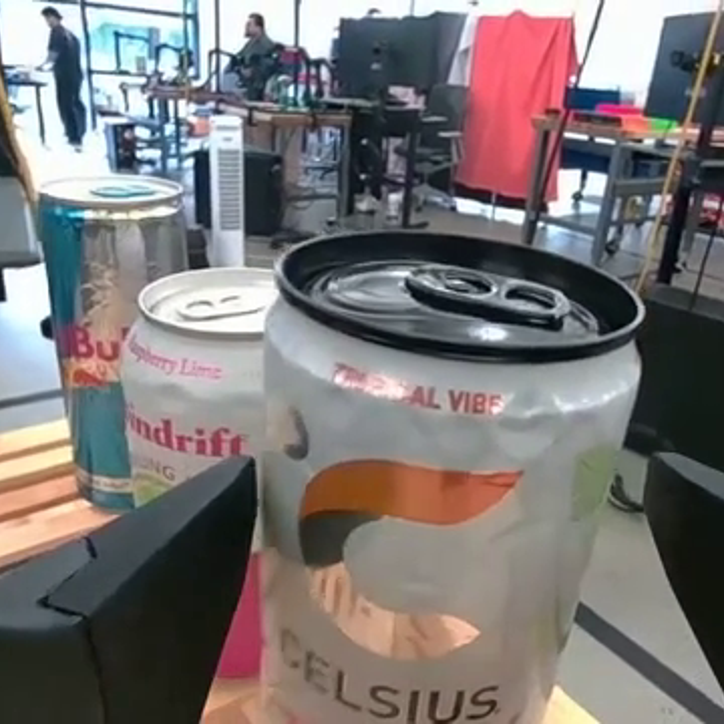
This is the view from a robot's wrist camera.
* **Image-frame vertical shift to point the fingers at the can at (453, 358):** up
* **the can at (453, 358) distance from viewpoint (millimetres):** 82
* **L/R offset from the fingertips to the can at (453, 358) (millimetres; positive means right):** -3
